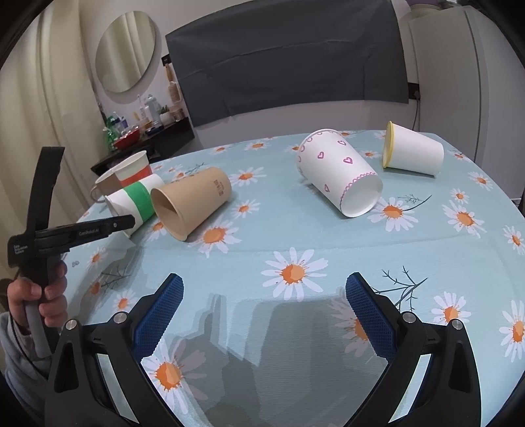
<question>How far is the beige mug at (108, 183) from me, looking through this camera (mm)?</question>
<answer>374 millimeters.</answer>
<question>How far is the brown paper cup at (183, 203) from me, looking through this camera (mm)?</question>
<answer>198 millimeters.</answer>
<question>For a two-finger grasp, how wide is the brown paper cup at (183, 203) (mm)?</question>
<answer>55 millimeters.</answer>
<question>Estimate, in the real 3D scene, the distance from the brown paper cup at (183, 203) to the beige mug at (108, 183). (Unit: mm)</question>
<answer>341 millimeters.</answer>
